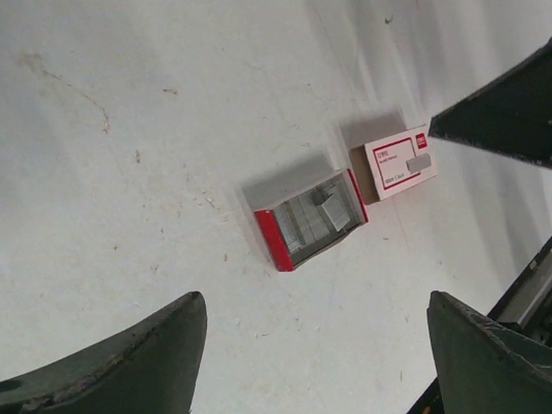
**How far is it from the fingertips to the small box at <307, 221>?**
10.4 cm.

